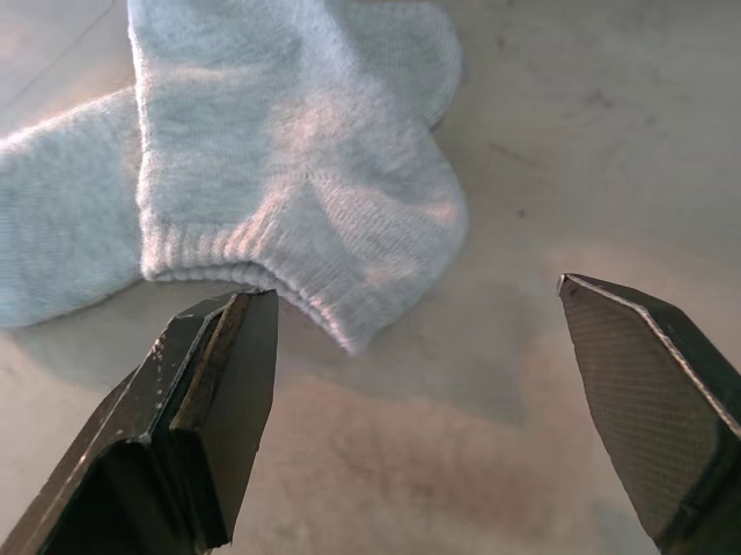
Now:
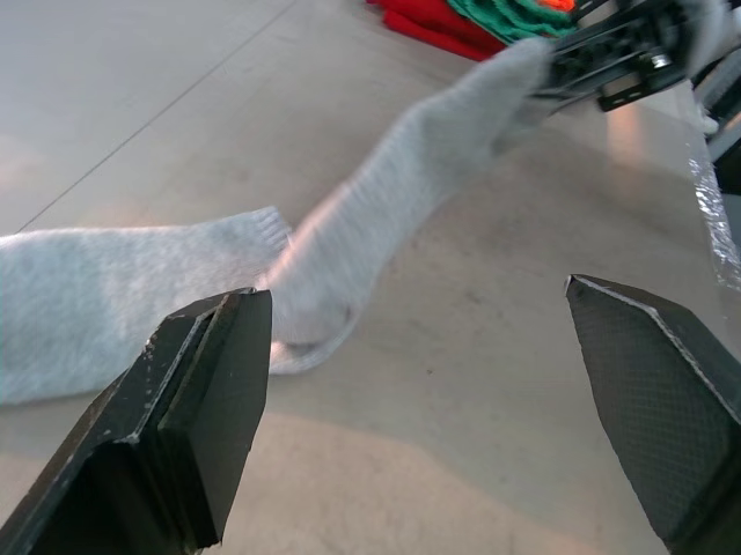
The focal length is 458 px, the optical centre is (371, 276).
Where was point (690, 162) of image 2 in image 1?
out of view
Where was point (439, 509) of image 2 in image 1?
[524, 395]
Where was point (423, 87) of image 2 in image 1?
out of view
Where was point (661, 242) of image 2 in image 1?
out of view
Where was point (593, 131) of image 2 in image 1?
out of view
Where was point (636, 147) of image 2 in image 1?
out of view
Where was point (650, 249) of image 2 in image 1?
out of view
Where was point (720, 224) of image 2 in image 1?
out of view
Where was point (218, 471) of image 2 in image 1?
on the gripper
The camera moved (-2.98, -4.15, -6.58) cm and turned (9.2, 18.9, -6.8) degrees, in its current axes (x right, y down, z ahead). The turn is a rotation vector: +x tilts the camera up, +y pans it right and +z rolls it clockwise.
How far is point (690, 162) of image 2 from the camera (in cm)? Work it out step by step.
Match in image 1: out of view, so can't triangulate
Depth by eye: about 38.0 cm
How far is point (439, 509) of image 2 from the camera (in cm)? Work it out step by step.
Match in image 1: (524, 395)
Lens distortion: small
Without the rotation = (524, 395) rotated by (-9.2, -18.9, 6.8) degrees = (352, 479)
Disparity in x = 352 - 439 = -87 px
Pixels from centre = 352 - 371 = -19 px
Depth = (focal length * move right - pixels from centre * move ahead) / disparity = (458 * (-2.98) - (-19) * (-6.58)) / (-87) = (-1364.84 - 125.02) / (-87) = -1489.86 / (-87) = 17.1 cm
